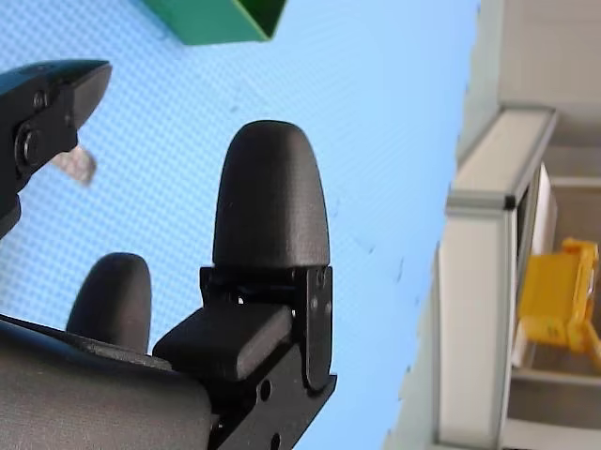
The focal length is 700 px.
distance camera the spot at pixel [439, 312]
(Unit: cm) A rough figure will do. 154 cm
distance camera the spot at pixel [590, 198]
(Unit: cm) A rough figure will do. 179 cm
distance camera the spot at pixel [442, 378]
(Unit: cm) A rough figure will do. 161 cm
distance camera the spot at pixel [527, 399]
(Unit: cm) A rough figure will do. 168 cm
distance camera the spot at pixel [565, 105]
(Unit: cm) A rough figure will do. 183 cm
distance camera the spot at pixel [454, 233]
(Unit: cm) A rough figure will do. 143 cm
